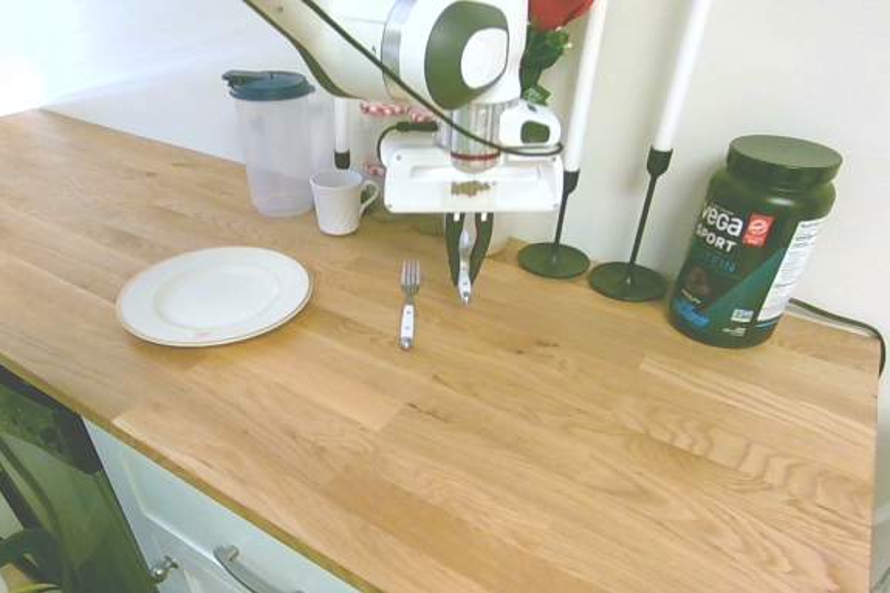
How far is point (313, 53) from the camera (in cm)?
54.2
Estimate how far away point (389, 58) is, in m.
0.507
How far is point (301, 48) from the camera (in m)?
0.543
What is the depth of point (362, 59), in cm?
52.5
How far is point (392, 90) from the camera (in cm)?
53.0
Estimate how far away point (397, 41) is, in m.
0.497
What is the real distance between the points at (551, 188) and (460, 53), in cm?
21.6
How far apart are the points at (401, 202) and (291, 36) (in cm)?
20.8
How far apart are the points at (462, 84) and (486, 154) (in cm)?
13.2
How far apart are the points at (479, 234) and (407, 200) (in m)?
0.094
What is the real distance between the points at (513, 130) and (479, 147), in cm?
3.7
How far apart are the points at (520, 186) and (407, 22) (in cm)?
22.8
